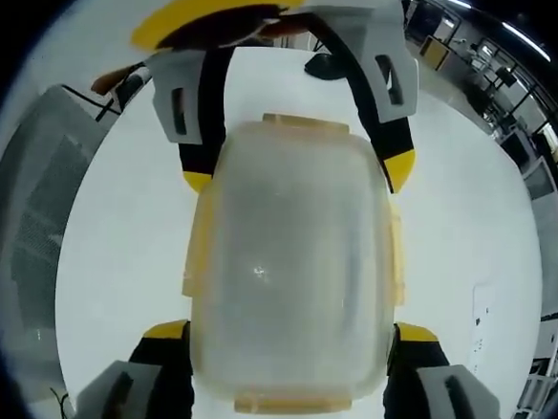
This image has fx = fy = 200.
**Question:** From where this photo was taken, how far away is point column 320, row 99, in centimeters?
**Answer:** Approximately 26.1 centimeters.

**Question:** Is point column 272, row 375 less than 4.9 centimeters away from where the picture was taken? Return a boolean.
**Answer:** False

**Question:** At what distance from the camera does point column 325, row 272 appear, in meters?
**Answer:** Approximately 0.146 meters.

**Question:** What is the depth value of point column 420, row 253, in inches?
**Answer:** Approximately 6.9 inches.

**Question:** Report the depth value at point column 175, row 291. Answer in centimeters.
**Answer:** Approximately 15.1 centimeters.

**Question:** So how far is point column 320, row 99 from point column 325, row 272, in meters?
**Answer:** Approximately 0.242 meters.

